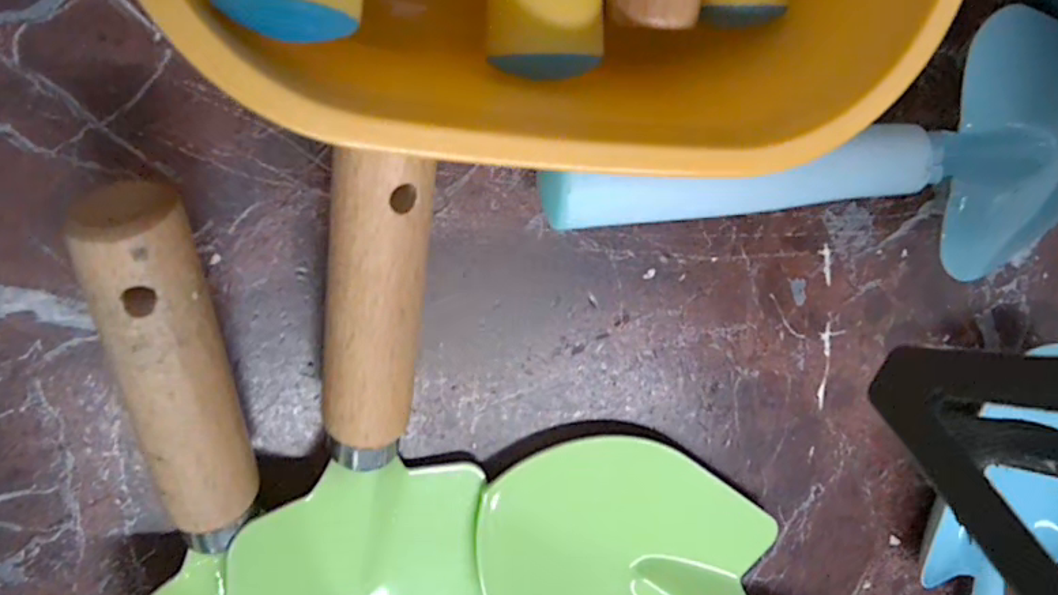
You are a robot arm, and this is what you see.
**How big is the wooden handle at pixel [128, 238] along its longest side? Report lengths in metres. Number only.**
0.082

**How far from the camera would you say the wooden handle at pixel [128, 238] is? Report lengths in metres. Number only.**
0.177

